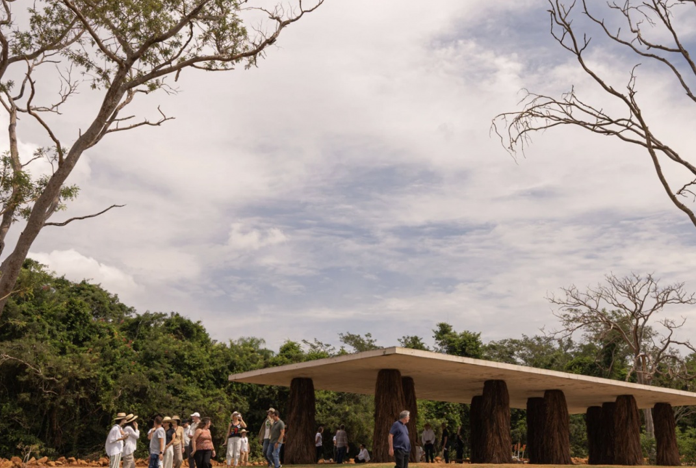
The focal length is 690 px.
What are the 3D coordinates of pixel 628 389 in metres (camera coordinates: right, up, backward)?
(11.10, -6.13, -26.32)

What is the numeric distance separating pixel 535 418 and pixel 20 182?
2119 centimetres

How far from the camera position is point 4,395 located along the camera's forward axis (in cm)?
2854

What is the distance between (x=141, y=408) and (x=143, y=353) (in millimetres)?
3244

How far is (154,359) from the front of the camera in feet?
107

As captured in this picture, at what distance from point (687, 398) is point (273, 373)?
58.9 ft

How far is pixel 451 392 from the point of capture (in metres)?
27.9

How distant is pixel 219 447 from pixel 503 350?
25791 mm

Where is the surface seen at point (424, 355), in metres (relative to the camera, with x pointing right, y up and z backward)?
(2.09, -3.30, -18.49)

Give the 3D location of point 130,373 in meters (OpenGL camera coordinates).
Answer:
(-9.40, -6.08, -30.48)

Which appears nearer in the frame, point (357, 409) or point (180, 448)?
point (180, 448)

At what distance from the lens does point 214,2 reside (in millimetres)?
14004

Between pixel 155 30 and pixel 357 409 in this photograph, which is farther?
pixel 357 409

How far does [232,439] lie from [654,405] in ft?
72.7

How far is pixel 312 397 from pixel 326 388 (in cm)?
334

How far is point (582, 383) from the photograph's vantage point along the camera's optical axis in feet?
79.6

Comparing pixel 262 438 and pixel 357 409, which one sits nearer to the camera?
pixel 262 438

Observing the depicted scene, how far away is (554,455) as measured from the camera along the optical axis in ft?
83.7

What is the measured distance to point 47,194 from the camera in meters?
12.7

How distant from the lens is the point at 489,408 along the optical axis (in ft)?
76.7

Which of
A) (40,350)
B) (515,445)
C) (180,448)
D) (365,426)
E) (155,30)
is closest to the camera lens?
(155,30)

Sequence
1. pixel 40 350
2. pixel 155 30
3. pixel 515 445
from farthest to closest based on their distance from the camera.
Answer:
pixel 515 445 > pixel 40 350 > pixel 155 30

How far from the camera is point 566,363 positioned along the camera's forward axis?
4802cm
